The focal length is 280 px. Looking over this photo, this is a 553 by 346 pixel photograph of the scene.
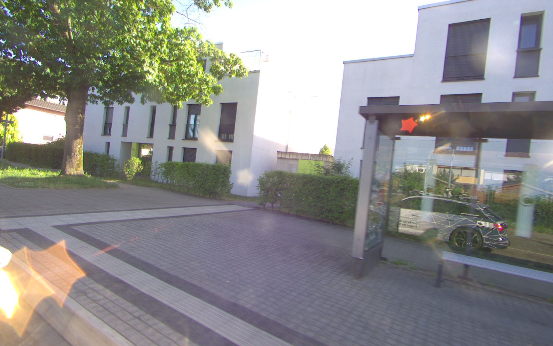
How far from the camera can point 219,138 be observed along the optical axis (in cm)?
1799

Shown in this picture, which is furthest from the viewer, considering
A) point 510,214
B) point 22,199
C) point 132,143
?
point 132,143

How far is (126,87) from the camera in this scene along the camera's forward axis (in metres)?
12.6

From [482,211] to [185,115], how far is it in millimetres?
17704

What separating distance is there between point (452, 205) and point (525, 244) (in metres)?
1.54

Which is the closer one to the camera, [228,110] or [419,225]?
[419,225]

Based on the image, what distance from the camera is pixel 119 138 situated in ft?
75.9

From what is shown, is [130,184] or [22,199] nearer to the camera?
[22,199]

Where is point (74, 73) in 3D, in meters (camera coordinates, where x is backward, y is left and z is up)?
(-11.22, 8.02, 4.06)

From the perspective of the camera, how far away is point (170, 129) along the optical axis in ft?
66.2

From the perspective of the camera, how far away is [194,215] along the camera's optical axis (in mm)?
7431

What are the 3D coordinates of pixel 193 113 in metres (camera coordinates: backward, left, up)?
(-19.21, 5.66, 4.39)

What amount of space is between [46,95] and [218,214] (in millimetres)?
10716

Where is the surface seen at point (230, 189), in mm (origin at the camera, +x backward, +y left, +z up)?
(-14075, 2331, -440)

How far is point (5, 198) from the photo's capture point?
7.00 meters

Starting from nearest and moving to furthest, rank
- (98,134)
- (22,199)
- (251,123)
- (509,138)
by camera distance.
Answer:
1. (509,138)
2. (22,199)
3. (251,123)
4. (98,134)

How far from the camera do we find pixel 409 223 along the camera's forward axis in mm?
7585

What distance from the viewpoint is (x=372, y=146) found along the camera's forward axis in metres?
3.88

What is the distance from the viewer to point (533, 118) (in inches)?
125

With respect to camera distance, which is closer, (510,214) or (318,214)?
(510,214)

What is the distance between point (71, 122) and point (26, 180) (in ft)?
10.1

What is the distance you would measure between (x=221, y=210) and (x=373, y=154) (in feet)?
19.0

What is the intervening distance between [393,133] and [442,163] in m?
8.28
